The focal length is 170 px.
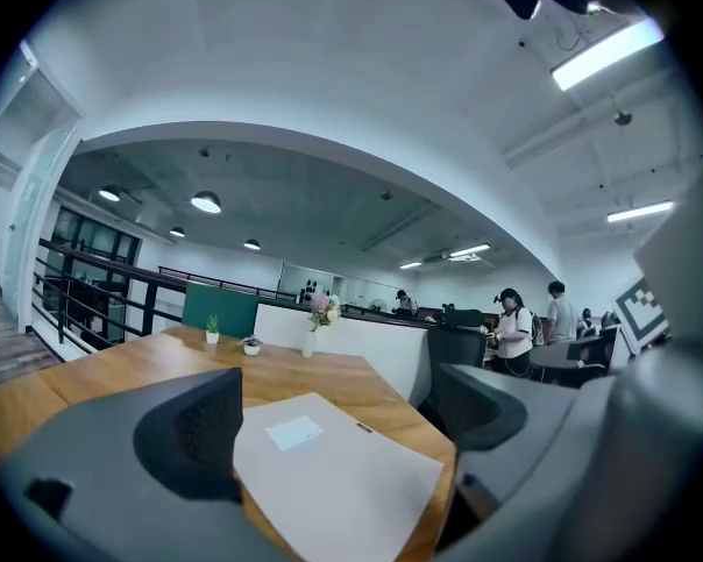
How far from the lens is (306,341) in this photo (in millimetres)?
763

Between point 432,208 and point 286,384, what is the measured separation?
13.201 ft

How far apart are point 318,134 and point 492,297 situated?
5.369 meters

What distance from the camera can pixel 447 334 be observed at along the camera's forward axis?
3.543ft

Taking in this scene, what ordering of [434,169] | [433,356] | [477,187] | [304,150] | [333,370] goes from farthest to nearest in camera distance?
[477,187] → [434,169] → [304,150] → [433,356] → [333,370]

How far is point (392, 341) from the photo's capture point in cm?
102.1

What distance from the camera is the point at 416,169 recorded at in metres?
1.257

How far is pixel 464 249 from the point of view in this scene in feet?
13.299

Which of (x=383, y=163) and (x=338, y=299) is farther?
(x=383, y=163)

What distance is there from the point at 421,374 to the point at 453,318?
43.9 centimetres

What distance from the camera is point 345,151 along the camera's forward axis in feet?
3.742

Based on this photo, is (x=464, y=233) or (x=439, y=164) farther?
(x=464, y=233)

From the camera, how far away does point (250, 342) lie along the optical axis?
614mm

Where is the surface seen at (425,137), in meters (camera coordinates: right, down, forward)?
(0.712, -1.369, 1.340)

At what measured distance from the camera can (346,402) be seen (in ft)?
1.521

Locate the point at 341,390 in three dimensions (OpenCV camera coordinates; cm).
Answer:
(-3.1, 36.8, 53.0)

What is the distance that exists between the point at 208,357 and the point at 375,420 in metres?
0.587
